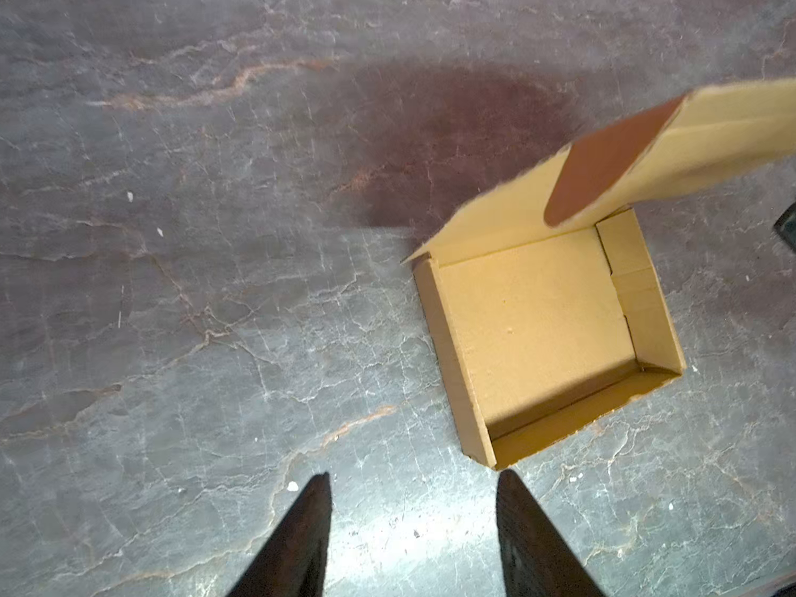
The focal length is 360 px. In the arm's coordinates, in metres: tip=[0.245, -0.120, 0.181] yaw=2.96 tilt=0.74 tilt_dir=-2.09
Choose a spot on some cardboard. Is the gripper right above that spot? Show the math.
Cardboard: at (546, 312)
Where the gripper would land: (339, 420)
Offset right in the picture ≈ 0.179 m
Offset up in the picture ≈ 0.079 m
Picture right, in the arm's axes = (cos(yaw), sin(yaw)) = (cos(2.96), sin(2.96)) = (-0.984, 0.181)
Picture up, in the arm's axes = (-sin(yaw), cos(yaw)) = (-0.181, -0.984)
Move = offset right * picture right + offset up * picture up = 0.179 * (-0.984, 0.181) + 0.079 * (-0.181, -0.984) = (-0.190, -0.045) m
New position = tip + move = (0.245, -0.120) + (-0.190, -0.045) = (0.055, -0.165) m
Distance to move = sqrt((-0.190)^2 + (-0.045)^2) = 0.195 m
Lined up (within 0.02 m)? 0.195 >= 0.02, so no
